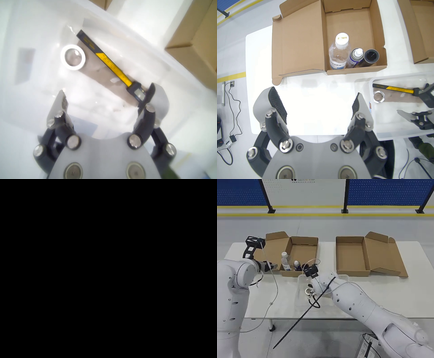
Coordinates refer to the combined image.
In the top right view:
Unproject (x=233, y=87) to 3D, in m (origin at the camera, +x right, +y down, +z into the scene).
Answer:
(-1.624, -0.052, 1.413)

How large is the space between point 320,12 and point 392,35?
32.0cm

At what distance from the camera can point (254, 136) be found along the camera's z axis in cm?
128.2

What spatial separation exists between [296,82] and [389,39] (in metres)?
0.456

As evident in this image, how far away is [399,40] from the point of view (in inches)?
12.42

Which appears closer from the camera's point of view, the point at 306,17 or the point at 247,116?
the point at 306,17

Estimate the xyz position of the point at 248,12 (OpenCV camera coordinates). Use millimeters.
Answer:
(-1461, -1593, 1449)

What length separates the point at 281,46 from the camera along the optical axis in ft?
1.263

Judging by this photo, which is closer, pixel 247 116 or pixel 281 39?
pixel 281 39

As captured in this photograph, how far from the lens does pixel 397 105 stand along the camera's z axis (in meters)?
0.315

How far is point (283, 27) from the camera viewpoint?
38.6 centimetres

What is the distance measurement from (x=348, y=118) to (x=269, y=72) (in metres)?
0.453

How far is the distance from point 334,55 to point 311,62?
0.121 metres

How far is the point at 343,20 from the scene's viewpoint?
1.163 ft

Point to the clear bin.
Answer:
(389, 118)

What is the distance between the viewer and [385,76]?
0.320m

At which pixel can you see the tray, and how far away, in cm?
(396, 76), 31.1 cm

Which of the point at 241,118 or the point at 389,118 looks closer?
the point at 389,118

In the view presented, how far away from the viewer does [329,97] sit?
14.44 inches

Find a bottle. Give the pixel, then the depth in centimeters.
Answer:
[339, 51], 21.3 centimeters
